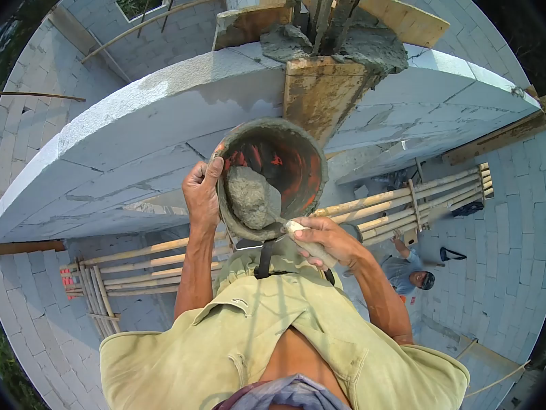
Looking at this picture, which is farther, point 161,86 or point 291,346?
point 161,86

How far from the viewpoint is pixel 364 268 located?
0.35 meters

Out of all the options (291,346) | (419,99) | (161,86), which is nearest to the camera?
(291,346)

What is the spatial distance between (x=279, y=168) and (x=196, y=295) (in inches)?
14.39

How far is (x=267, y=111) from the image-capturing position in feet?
1.42

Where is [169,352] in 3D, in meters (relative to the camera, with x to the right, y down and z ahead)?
(-0.128, 0.183, 0.191)

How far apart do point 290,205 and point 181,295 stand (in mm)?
311

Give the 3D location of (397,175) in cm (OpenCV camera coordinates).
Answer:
(200.4, -47.3, 295.5)

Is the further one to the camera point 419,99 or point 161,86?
point 419,99

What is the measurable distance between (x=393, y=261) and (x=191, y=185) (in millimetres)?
2263

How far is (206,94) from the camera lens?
12.21 inches

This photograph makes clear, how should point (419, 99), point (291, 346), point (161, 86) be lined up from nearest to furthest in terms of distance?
point (291, 346), point (161, 86), point (419, 99)

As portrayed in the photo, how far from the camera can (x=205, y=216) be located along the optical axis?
34.7 cm

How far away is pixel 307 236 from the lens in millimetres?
358

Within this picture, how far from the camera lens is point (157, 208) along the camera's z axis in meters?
1.52

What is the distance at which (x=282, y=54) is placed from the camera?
0.28 m

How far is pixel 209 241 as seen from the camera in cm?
37.2

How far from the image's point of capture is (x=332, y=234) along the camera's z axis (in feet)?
1.13

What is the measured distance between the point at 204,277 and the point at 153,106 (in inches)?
12.92

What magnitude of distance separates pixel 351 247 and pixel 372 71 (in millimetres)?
314

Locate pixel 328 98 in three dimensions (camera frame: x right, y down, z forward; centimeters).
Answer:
(11.3, -21.6, 38.1)

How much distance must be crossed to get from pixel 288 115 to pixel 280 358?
439 mm
